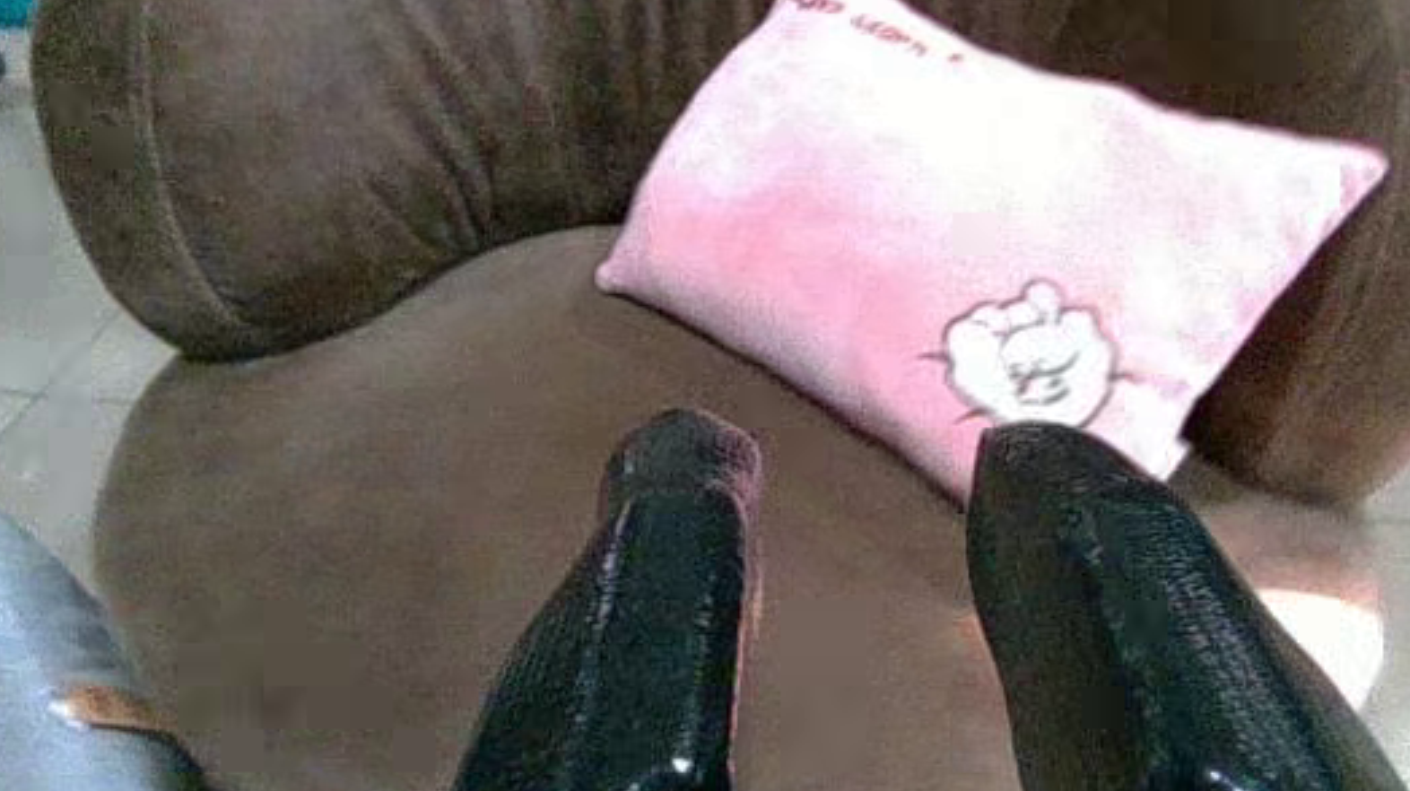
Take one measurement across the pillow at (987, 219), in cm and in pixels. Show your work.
Actual size ≈ 33.6 cm
Edge pixels: (722, 64), (1228, 361)
Apparent size = √((1228 - 722)² + (361 - 64)²) = 587 px
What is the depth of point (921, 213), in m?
0.556
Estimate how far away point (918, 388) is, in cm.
54.4
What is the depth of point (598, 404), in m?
0.634
